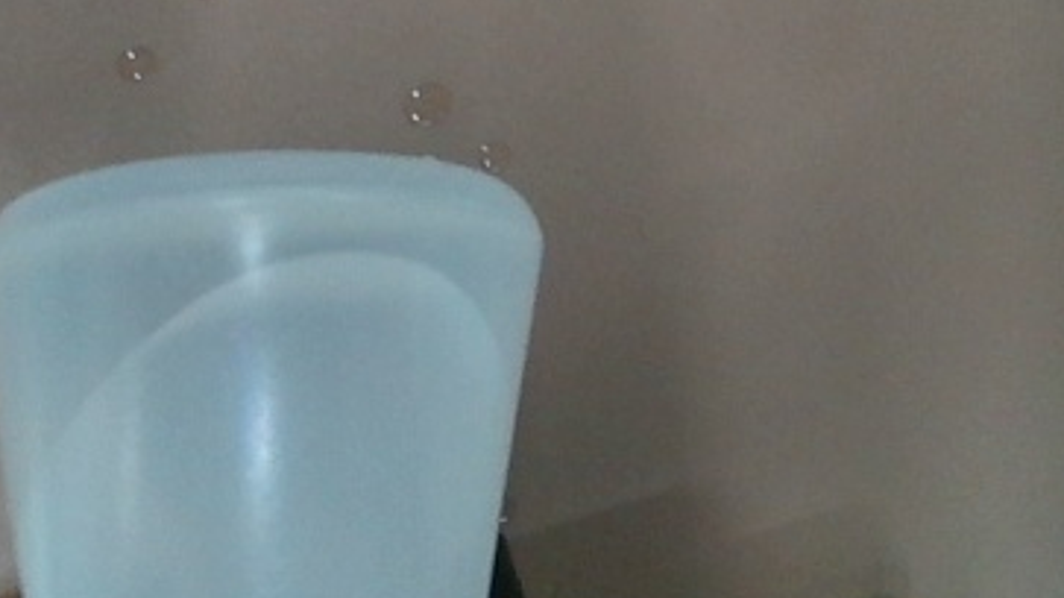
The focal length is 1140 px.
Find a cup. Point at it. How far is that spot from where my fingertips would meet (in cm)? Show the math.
Where the fingertips would meet: at (301, 584), depth ≈ 16.4 cm
Cup: at (256, 356), depth ≈ 11.7 cm
Forward = object depth − fingertip depth = 11.7 − 16.4 = -4.7 cm
Right of the fingertips ≈ -0.2 cm
Down from the fingertips ≈ -4.1 cm
Straight-line distance = √(forward² + right² + down²) = √((-4.7)² + (-0.2)² + (-4.1)²) = 6.2 cm
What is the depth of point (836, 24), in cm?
32.7
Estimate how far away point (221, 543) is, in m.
0.116
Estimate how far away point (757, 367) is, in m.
0.356
